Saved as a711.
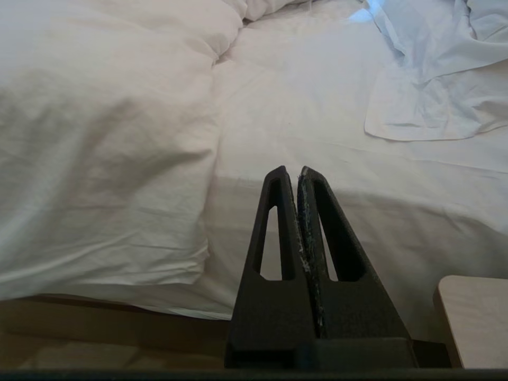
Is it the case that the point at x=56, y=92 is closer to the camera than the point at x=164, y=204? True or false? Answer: True
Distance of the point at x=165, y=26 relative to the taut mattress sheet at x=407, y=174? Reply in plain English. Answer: It comes to 38.3 cm.
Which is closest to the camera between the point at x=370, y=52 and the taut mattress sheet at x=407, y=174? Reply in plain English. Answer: The taut mattress sheet at x=407, y=174 is closest.
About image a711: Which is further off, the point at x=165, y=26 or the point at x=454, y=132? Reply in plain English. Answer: The point at x=165, y=26 is deeper.
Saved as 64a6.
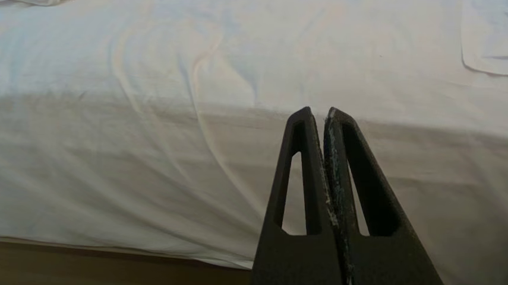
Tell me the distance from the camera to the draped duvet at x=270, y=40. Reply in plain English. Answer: The draped duvet at x=270, y=40 sits about 45.5 cm away.
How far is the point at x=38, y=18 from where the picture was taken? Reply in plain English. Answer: Roughly 54.9 cm.
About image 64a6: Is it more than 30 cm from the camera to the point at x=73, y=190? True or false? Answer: True
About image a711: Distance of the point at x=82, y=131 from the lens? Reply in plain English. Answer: It's roughly 32.8 cm from the lens.
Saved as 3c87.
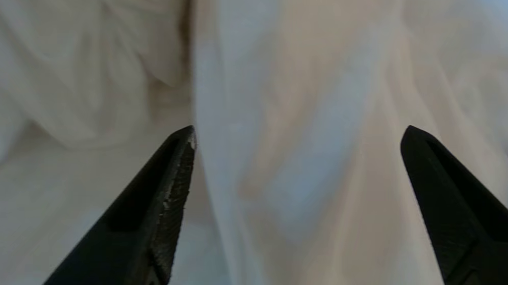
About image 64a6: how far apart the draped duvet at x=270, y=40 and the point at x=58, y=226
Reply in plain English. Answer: Around 36.7 cm.
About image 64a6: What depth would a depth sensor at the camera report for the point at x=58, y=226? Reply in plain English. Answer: 53.6 cm or so.
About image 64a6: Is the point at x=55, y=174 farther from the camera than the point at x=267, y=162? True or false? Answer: True
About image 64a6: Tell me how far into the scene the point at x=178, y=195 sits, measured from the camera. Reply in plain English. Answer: Somewhere near 45.6 cm.
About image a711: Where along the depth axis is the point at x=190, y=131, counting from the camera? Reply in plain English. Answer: Its depth is about 38.7 cm.
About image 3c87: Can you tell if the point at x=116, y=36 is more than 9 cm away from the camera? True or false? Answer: True
